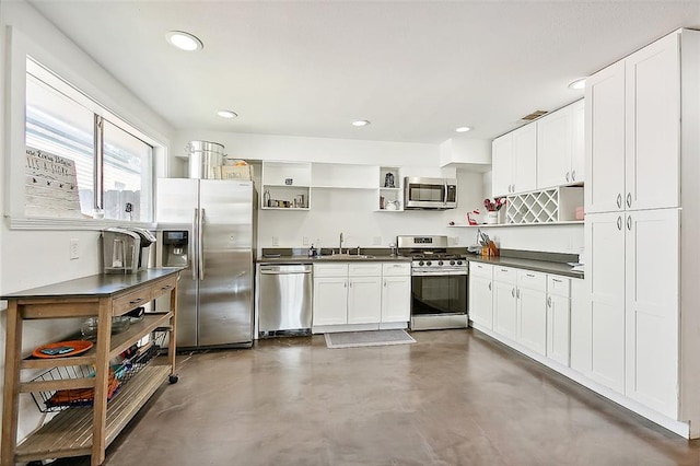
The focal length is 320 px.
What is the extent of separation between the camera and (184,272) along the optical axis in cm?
334

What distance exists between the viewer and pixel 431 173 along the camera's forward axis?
4.57 m

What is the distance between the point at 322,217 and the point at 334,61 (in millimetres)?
2452

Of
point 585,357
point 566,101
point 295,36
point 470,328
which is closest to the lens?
point 295,36

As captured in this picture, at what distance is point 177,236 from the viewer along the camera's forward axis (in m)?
3.33

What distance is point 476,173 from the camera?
16.2 ft

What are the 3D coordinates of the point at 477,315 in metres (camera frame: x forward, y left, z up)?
(4.03, -1.59, -1.03)

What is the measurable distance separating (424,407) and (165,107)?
357cm

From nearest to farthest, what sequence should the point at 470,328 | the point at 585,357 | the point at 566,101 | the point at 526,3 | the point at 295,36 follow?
the point at 526,3 → the point at 295,36 → the point at 585,357 → the point at 566,101 → the point at 470,328

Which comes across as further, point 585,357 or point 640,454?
point 585,357

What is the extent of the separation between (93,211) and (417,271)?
10.9 feet

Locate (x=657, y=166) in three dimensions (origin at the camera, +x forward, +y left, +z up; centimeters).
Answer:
(206, -197, 42)

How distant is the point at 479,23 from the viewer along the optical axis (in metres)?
1.87

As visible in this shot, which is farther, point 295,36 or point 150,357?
point 150,357

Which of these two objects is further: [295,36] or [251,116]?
[251,116]

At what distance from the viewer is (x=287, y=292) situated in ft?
12.5

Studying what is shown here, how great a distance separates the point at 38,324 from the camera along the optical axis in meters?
1.81

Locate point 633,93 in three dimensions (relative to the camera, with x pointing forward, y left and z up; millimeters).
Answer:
(2215, -1946, 956)

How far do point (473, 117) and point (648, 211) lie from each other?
1.83 meters

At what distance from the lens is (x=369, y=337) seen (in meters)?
3.84

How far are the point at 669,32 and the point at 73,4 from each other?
3.49 metres

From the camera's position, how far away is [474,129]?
3.84 m

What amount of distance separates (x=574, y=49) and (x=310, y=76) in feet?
6.08
